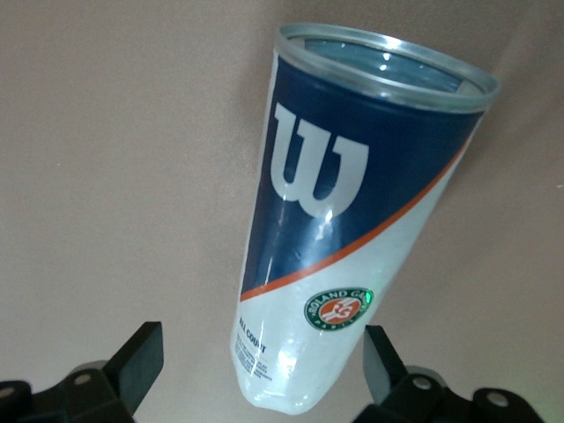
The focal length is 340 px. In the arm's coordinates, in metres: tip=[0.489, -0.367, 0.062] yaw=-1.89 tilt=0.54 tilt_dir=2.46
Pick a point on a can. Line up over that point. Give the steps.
Can: at (352, 221)
Spot straight below the gripper: (264, 341)
Gap right in the picture: about 0.035 m
Gap up in the picture: about 0.078 m
Picture right, in the arm's axes = (cos(yaw), sin(yaw)) = (cos(-1.89), sin(-1.89)) = (-0.314, -0.949)
Picture up, in the arm's axes = (-sin(yaw), cos(yaw)) = (0.949, -0.314)
Move = gap right * picture right + gap up * picture up = 0.035 * (-0.314, -0.949) + 0.078 * (0.949, -0.314) = (0.063, -0.058) m
Target = tip + move = (0.489, -0.367) + (0.063, -0.058) = (0.552, -0.425) m
Distance to move = sqrt(0.063^2 + (-0.058)^2) = 0.086 m
Lined up before moving (within 0.02 m)? 0.086 >= 0.02, so no
